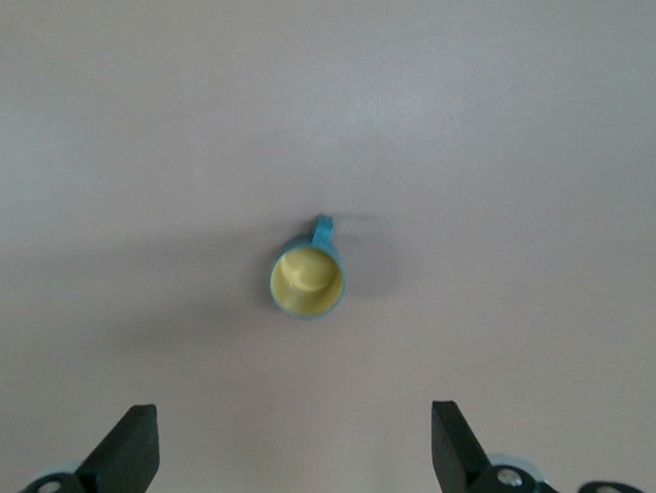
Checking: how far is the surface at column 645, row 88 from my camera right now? 549 mm
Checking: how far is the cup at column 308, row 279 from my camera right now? 587 mm
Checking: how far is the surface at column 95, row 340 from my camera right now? 610 mm
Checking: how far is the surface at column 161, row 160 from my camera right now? 567 mm
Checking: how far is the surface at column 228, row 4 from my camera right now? 534 mm
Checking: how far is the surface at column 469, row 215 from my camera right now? 578 mm
